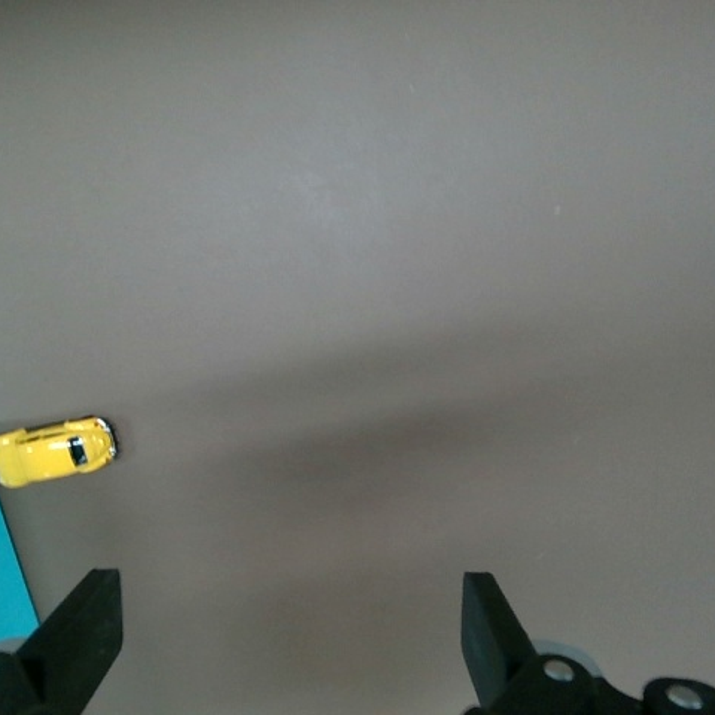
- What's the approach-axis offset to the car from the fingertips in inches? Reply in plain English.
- Around 12.7 inches forward.
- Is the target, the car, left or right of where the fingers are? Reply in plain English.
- For the car, it's left.
